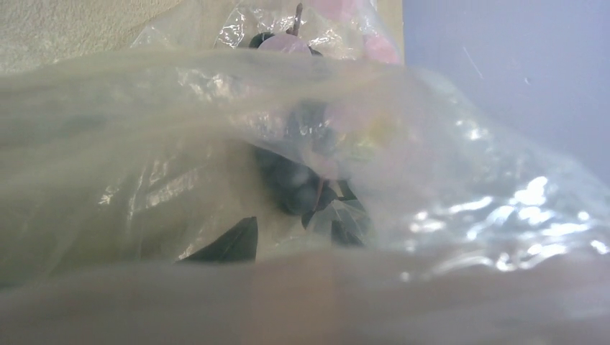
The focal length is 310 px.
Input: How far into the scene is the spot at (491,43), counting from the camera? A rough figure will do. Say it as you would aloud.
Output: four hundred seventy-three millimetres
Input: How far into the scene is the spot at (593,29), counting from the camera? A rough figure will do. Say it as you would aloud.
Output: four hundred fourteen millimetres
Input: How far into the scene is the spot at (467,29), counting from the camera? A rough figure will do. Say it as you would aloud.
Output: four hundred eighty millimetres
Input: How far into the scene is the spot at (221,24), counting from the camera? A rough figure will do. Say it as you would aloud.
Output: one hundred sixty-four millimetres
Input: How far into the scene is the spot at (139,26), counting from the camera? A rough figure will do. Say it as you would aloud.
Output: one hundred twenty-one millimetres
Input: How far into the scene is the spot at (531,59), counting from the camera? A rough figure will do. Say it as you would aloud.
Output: four hundred fifty-nine millimetres
